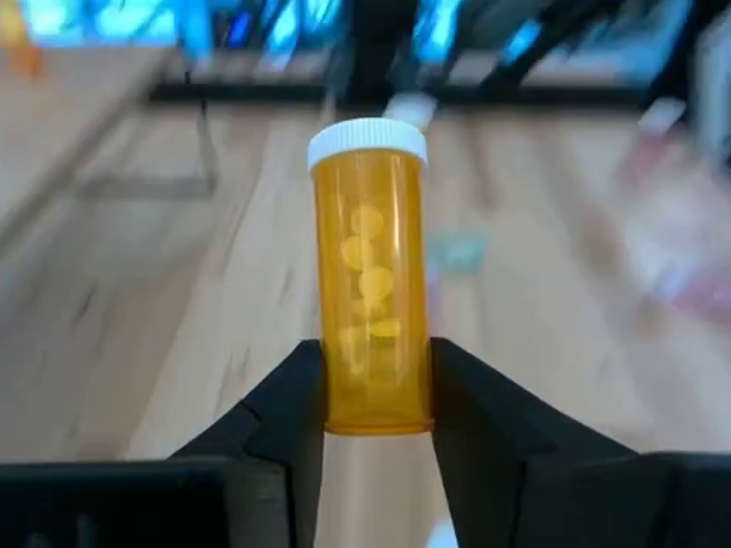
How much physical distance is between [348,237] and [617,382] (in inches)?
11.85

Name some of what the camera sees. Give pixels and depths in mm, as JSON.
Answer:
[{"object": "small orange medicine bottle", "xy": [370, 274], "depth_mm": 95}]

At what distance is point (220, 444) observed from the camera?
0.199ft

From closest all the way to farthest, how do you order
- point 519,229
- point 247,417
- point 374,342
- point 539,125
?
point 247,417 → point 374,342 → point 519,229 → point 539,125

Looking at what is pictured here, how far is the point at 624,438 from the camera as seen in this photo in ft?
0.995

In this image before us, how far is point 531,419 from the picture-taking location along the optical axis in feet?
0.233

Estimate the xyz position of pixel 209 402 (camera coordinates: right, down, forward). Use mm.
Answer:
(-98, 81, 304)

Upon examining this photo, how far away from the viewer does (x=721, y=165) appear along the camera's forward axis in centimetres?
55.5

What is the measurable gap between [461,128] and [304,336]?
0.371 meters

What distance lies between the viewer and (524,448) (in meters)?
0.063

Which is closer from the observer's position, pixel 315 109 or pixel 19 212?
pixel 19 212

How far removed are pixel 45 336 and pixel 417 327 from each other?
342mm

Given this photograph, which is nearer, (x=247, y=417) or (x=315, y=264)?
(x=247, y=417)

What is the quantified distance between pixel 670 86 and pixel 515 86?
17.7 centimetres

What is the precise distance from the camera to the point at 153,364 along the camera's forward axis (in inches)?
12.77

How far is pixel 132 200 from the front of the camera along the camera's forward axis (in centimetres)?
46.9

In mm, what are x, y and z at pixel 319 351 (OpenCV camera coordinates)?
(-9, 16, 99)

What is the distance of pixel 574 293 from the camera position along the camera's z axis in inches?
15.58
